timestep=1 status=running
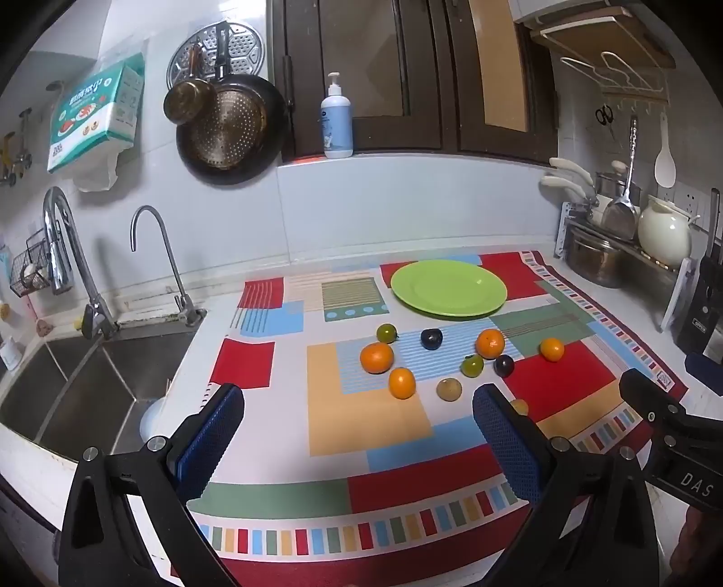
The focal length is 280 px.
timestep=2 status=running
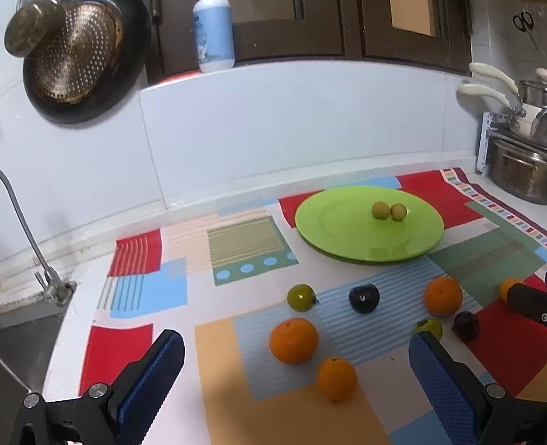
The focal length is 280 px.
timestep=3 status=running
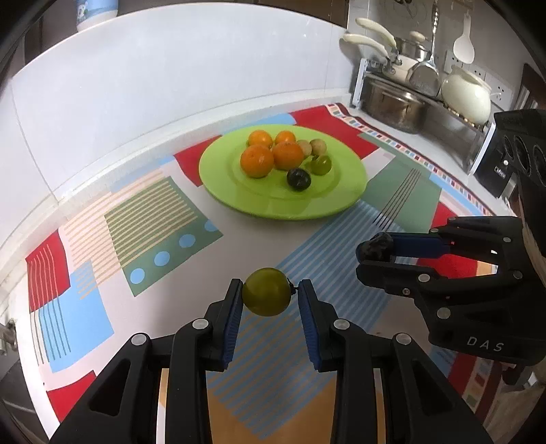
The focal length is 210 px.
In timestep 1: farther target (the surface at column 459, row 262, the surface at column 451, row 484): The surface at column 459, row 262
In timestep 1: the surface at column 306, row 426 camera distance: 10.7 in
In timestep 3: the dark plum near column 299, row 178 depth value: 8.8 in
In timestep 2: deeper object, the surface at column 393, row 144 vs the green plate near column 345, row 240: The surface at column 393, row 144
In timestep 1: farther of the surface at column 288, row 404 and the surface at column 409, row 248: The surface at column 409, row 248
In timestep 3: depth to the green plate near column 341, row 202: 8.3 in
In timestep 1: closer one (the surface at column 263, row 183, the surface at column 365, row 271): The surface at column 263, row 183
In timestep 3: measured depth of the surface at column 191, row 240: 7.7 in
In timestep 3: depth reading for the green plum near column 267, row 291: 4.2 in
